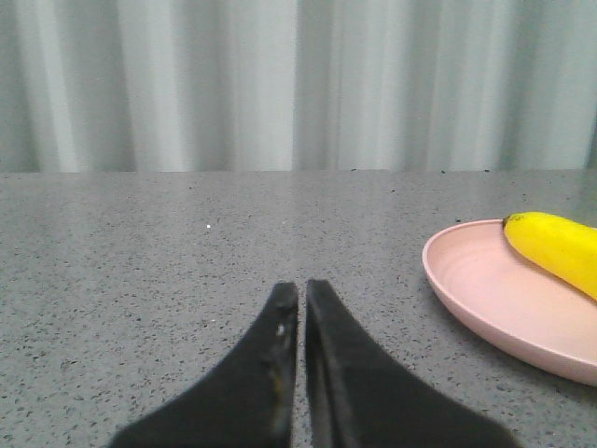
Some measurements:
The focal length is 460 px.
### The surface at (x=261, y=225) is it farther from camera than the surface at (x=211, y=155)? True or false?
false

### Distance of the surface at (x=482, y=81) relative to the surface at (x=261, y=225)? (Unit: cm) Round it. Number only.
39

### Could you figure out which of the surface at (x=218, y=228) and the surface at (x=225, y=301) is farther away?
surface at (x=218, y=228)

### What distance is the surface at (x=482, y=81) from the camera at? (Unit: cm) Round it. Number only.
63

